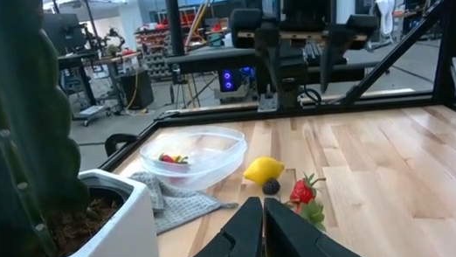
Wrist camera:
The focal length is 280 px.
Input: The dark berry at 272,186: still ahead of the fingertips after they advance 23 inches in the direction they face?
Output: Nope
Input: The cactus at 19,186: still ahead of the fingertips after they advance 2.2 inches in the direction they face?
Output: Nope
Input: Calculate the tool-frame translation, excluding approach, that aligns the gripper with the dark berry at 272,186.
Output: Right 4.1 centimeters / down 12.2 centimeters
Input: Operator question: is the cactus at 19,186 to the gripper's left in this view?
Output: Yep
